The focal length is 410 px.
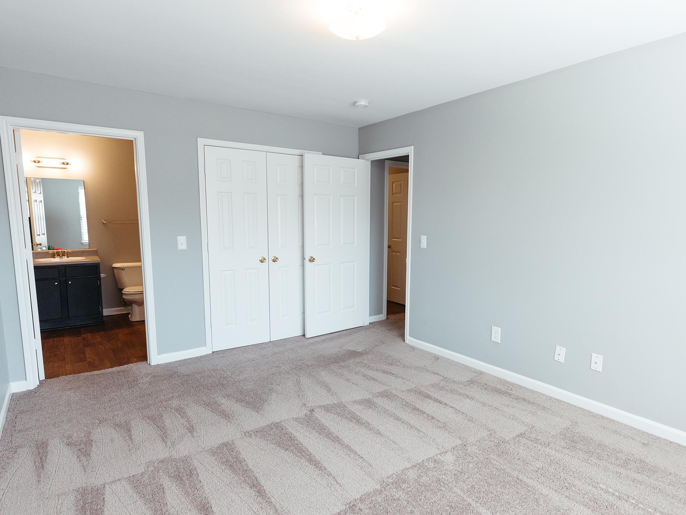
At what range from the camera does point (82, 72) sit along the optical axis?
3207 mm

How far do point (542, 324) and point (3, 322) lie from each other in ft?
13.3

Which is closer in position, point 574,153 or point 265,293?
point 574,153

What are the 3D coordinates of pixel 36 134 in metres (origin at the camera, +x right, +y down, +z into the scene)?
(-3.70, -1.48, 5.32)

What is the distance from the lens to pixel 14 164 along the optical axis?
129 inches

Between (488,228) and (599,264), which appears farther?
(488,228)

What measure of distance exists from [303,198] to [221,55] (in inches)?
73.4

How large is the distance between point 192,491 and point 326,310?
2.73m

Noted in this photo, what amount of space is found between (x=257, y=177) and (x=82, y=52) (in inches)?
67.7

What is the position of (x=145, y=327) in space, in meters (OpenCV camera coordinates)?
(-2.32, 0.83, 5.02)

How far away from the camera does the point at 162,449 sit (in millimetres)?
2463

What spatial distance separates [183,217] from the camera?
3.89 metres

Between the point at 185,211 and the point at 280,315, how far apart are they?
1.44 m

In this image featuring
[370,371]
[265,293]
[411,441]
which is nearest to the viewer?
[411,441]

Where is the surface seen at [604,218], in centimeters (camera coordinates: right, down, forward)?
(175, -26, 265)

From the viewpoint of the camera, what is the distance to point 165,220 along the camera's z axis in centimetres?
381

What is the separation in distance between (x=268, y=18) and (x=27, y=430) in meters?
2.88

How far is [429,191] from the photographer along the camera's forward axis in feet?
13.0

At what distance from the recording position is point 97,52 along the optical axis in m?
2.80

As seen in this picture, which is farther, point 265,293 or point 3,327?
point 265,293

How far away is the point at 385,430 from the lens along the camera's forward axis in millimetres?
2576

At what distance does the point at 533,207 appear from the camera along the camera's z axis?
10.0 ft

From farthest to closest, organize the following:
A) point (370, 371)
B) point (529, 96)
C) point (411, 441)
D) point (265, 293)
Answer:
point (265, 293) > point (370, 371) > point (529, 96) > point (411, 441)
